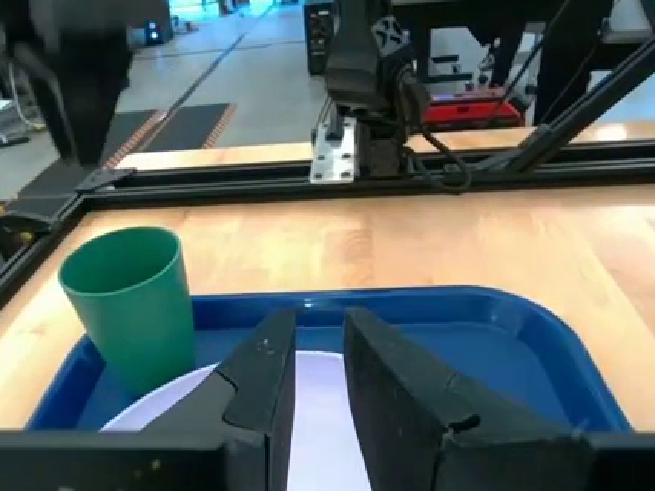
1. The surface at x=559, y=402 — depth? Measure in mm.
322
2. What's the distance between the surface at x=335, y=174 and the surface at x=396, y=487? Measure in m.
0.517
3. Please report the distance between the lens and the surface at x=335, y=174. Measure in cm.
57.8
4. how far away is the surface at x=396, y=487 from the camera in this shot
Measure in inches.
2.9
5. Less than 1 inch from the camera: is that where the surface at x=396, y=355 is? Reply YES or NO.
NO
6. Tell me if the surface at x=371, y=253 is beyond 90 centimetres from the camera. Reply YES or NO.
NO
